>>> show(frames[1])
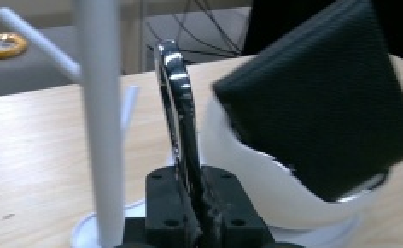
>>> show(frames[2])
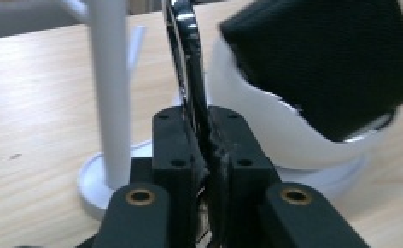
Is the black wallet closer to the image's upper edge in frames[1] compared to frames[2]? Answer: no
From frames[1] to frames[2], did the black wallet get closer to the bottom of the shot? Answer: no
